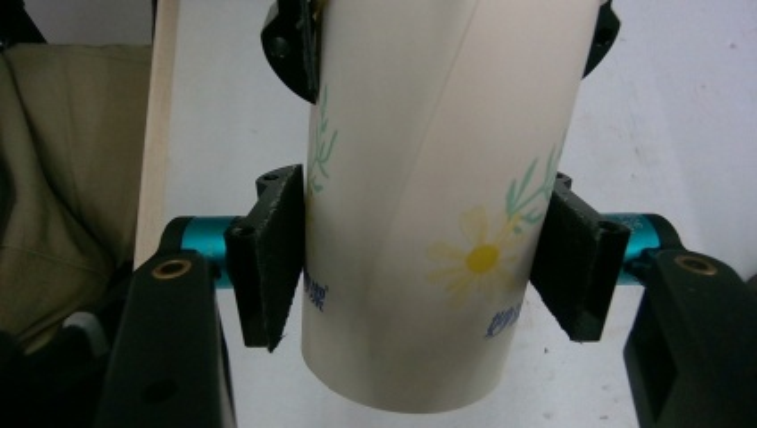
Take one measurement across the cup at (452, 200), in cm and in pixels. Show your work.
Actual span ~ 4.5 cm
Edges: (305, 181), (544, 212)
Apparent span = sqrt((544 - 305)**2 + (212 - 181)**2) = 241 px
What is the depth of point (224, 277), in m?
0.071
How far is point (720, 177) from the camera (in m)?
0.265
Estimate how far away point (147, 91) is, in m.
0.319
